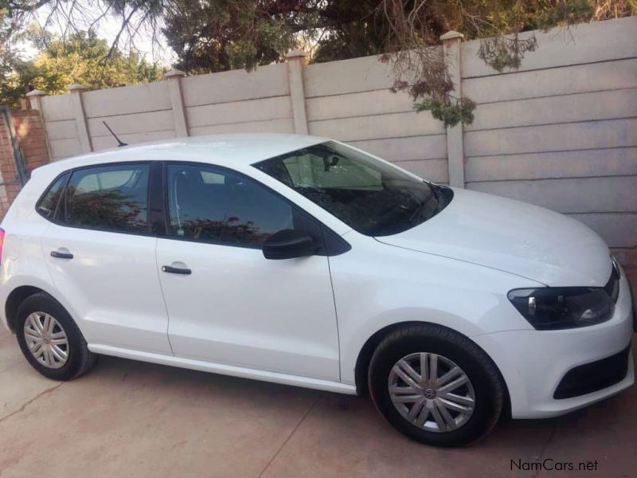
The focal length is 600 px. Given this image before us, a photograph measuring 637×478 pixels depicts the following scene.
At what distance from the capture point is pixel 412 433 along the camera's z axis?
3.19 metres

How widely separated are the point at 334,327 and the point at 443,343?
585 millimetres

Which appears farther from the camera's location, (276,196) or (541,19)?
(541,19)

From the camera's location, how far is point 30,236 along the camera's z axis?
13.8 ft

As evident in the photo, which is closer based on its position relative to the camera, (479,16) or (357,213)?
(357,213)

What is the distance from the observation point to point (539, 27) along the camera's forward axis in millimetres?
4715

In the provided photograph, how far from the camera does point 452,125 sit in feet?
16.2

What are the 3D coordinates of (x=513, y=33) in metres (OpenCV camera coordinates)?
(1.70, -1.78, 5.18)

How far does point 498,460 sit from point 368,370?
2.58 feet

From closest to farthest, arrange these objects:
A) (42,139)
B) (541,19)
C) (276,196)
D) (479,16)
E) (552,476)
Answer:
(552,476) → (276,196) → (541,19) → (479,16) → (42,139)

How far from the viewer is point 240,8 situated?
5551mm

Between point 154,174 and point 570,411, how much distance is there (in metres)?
2.75

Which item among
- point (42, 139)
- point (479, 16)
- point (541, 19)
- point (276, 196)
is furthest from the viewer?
point (42, 139)

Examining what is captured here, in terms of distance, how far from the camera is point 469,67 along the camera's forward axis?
5.77 meters

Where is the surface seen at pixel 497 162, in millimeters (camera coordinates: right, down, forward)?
(1775, -763, 5914)

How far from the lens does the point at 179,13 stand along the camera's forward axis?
19.2 ft

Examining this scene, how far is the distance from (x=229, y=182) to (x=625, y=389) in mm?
2490

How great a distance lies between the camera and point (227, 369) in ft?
11.8

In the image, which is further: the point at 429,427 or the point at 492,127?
the point at 492,127

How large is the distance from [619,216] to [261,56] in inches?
172

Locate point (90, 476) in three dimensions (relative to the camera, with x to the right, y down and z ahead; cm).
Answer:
(-125, 130, 325)

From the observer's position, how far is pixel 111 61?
291 inches

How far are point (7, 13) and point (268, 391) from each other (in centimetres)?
517
